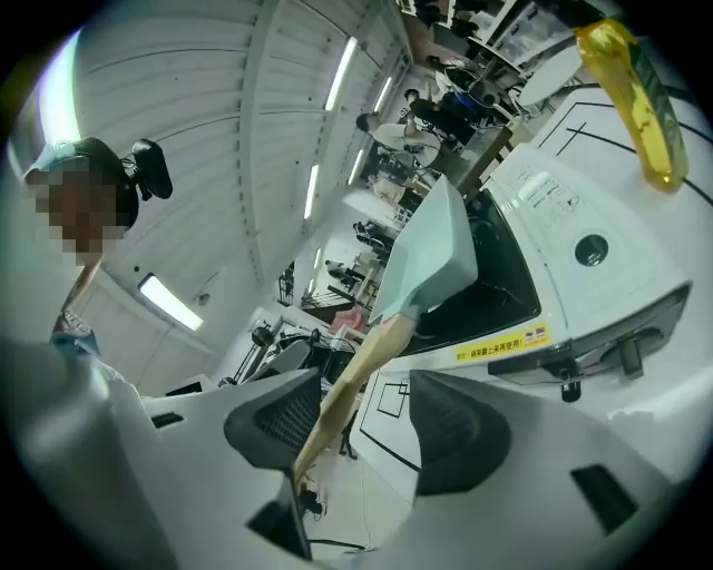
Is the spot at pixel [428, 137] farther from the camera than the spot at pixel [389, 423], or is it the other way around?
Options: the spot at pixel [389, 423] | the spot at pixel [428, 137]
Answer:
the spot at pixel [428, 137]
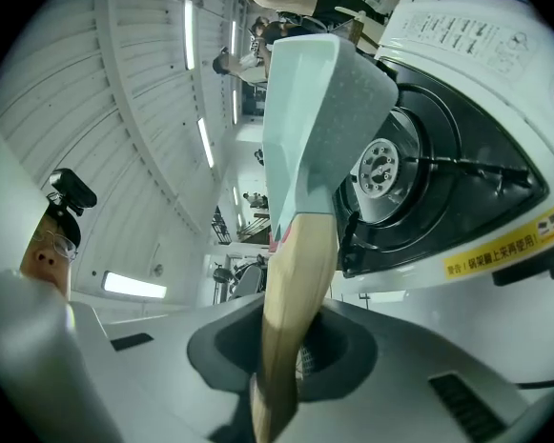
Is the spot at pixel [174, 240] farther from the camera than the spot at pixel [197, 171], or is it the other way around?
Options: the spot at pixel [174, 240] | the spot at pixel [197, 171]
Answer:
the spot at pixel [197, 171]
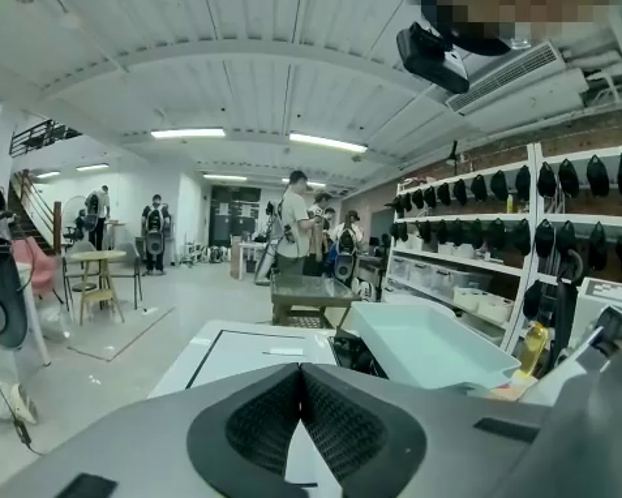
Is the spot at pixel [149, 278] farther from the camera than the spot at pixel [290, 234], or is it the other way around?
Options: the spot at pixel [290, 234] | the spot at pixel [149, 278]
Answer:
the spot at pixel [149, 278]
